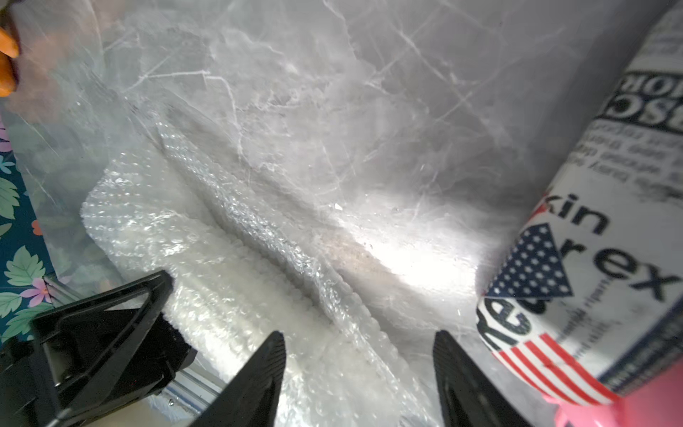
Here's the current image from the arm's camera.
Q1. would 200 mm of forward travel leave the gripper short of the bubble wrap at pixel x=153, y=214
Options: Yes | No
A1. No

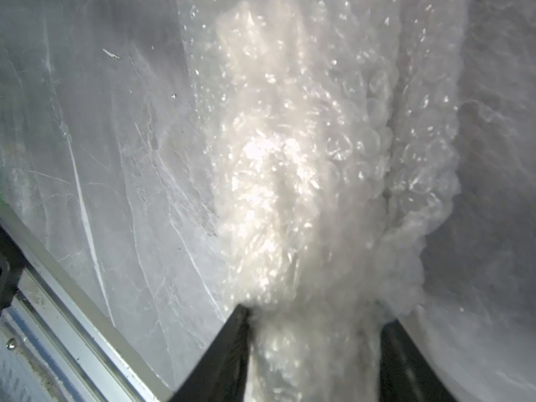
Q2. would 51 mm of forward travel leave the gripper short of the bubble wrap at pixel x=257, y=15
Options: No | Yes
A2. No

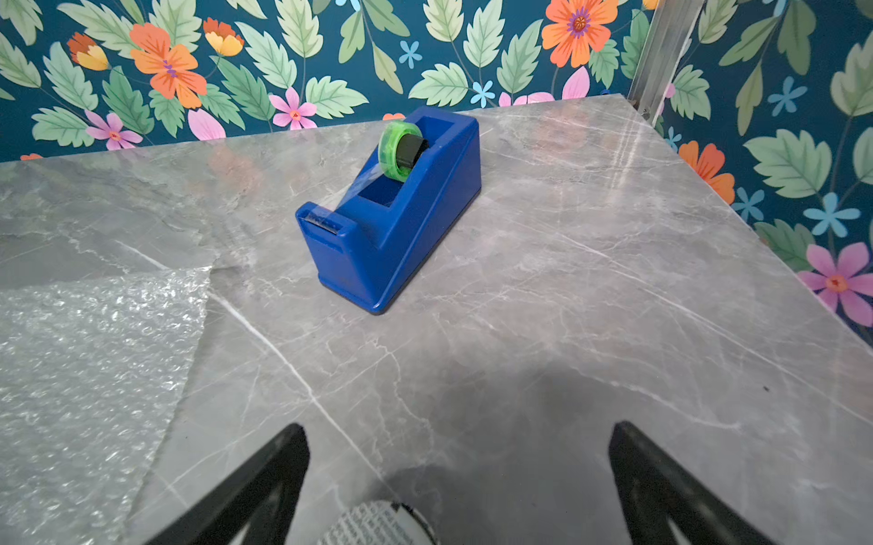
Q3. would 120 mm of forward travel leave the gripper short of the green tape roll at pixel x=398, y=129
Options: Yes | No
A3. Yes

